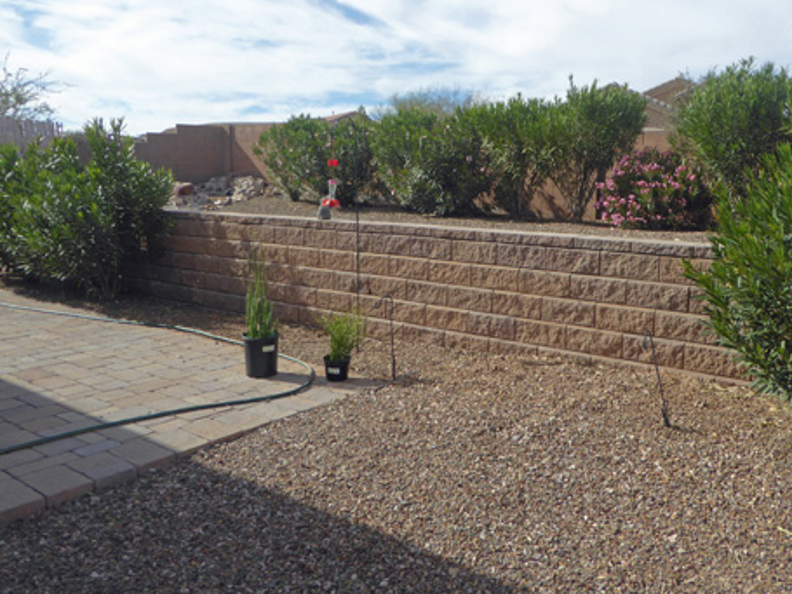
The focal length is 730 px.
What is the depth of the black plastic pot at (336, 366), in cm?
529.3
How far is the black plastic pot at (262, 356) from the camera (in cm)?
532.4
